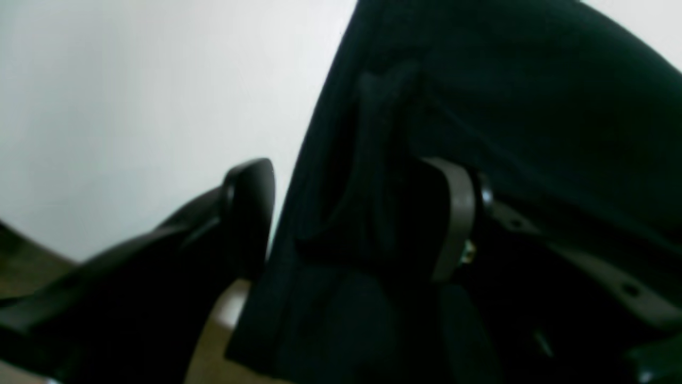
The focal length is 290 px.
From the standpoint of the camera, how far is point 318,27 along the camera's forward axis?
154 mm

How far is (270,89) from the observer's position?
6.11 inches

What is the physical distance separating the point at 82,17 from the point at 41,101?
5.1 centimetres

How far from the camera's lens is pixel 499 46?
146mm

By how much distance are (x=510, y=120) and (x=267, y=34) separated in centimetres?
13.3

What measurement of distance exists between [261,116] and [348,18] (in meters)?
0.069

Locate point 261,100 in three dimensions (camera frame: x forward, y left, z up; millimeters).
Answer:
(155, 46, 51)

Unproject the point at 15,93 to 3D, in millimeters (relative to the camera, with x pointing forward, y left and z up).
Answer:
(154, 181, 56)

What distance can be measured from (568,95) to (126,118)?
23.0 cm

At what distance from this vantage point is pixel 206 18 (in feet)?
0.507

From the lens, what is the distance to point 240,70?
155 millimetres

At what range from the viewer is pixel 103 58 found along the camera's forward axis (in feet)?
0.508

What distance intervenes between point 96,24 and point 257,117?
0.102 m

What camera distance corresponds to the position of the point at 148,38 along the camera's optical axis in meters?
0.155

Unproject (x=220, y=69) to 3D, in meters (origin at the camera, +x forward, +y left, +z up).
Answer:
(0.155, 0.068, 0.067)

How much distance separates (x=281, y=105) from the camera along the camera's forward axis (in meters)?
0.155

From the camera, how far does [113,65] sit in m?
0.155

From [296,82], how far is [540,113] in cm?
12.4
